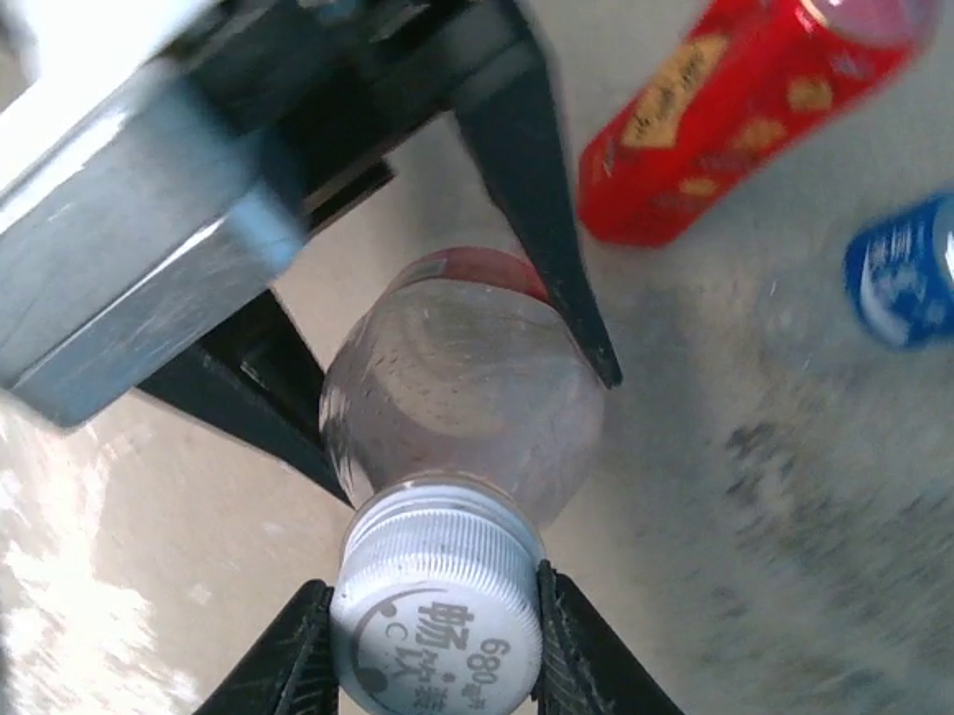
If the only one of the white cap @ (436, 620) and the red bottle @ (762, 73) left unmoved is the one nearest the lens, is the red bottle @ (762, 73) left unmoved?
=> no
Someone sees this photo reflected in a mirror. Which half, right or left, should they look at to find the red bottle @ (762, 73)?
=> left
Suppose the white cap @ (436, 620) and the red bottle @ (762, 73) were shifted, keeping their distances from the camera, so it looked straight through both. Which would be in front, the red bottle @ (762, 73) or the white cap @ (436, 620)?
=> the white cap
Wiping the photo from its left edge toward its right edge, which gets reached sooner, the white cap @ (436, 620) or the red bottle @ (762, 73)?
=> the white cap
